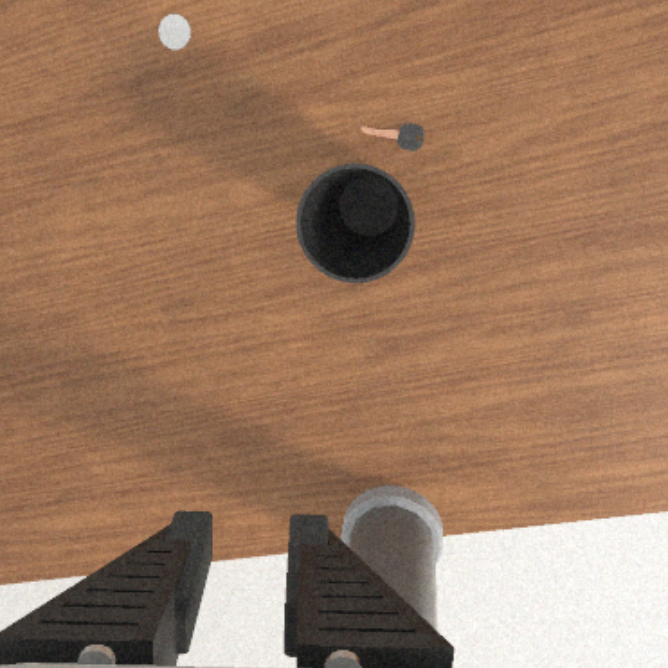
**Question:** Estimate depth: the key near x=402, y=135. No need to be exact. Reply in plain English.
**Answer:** The camera's distance to the key near x=402, y=135 comes out to 19 in.

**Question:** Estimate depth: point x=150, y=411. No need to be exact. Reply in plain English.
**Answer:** The camera's distance to point x=150, y=411 comes out to 23 in.

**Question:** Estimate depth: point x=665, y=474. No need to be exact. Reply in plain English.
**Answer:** The camera's distance to point x=665, y=474 comes out to 21 in.

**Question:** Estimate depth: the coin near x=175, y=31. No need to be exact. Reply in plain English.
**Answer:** The camera's distance to the coin near x=175, y=31 comes out to 19 in.

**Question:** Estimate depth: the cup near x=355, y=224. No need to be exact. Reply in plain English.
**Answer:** The camera's distance to the cup near x=355, y=224 comes out to 20 in.

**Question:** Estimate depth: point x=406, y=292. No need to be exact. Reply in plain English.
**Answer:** The camera's distance to point x=406, y=292 comes out to 20 in.

